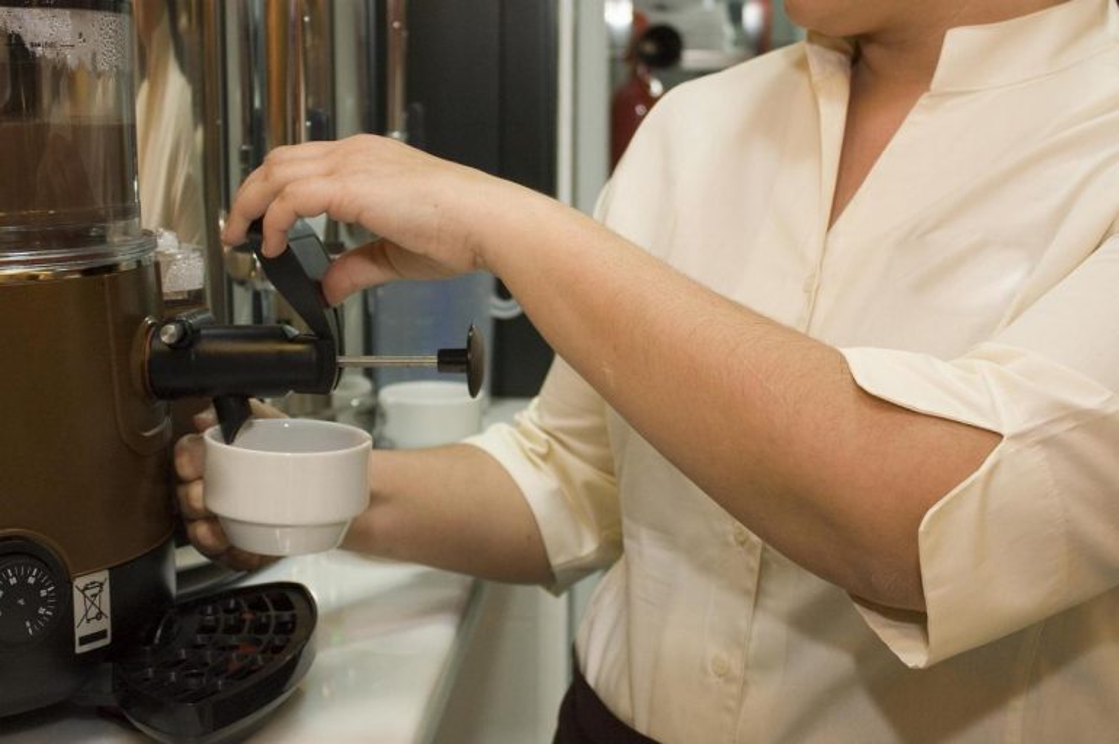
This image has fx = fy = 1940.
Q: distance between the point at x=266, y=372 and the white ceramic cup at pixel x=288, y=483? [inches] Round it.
2 inches
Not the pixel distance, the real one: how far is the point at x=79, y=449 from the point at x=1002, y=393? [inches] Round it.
18 inches
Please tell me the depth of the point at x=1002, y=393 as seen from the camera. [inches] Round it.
37 inches
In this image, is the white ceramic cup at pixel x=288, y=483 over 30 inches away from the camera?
Yes
